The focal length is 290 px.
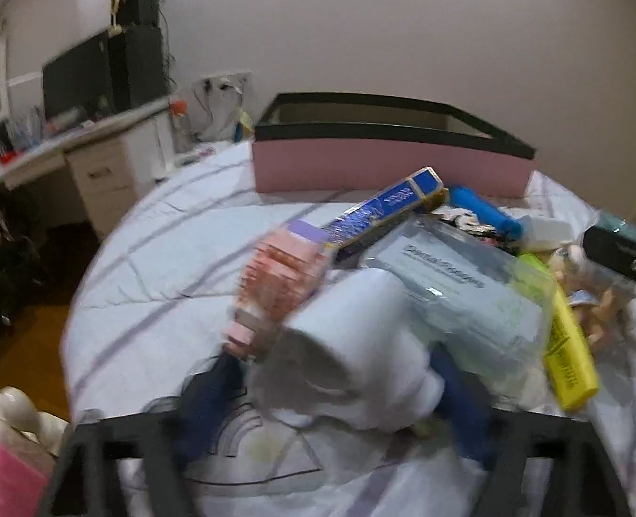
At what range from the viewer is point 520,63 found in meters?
1.010

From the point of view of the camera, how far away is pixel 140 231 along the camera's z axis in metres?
0.186

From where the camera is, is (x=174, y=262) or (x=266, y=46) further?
(x=266, y=46)

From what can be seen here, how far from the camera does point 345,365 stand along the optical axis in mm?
68

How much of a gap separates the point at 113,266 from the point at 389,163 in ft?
0.734

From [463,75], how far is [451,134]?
4.427 feet

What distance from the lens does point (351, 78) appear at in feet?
3.737

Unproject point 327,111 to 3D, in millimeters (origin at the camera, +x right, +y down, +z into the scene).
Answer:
(13, -222, 398)

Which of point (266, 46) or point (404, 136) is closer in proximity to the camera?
point (404, 136)

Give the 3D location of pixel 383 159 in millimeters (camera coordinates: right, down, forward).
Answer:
(54, -83, 228)

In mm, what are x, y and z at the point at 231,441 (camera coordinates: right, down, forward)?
(-30, 62, 82)

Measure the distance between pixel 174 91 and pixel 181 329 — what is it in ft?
4.685

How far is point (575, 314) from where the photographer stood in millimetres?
105

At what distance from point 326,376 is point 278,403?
26 millimetres

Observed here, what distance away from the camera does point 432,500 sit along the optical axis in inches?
2.46

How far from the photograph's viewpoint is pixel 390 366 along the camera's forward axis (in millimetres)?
76

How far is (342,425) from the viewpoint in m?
0.088

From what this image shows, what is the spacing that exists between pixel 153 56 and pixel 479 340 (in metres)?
1.393

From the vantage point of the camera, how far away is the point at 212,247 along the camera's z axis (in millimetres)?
169

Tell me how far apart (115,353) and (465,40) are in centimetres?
163.3

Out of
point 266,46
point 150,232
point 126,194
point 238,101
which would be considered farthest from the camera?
point 238,101

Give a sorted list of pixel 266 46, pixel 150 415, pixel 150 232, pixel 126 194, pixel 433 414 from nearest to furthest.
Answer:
pixel 150 415 → pixel 433 414 → pixel 150 232 → pixel 126 194 → pixel 266 46

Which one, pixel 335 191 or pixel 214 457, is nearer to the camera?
pixel 214 457
